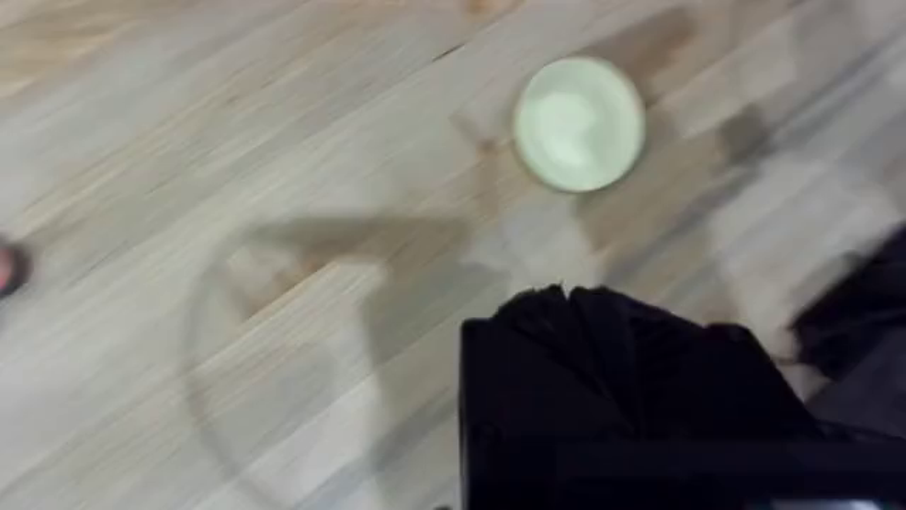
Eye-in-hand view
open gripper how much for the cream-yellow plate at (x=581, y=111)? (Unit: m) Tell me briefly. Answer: Side to side, the width of the cream-yellow plate at (x=581, y=111) is about 0.118 metres.
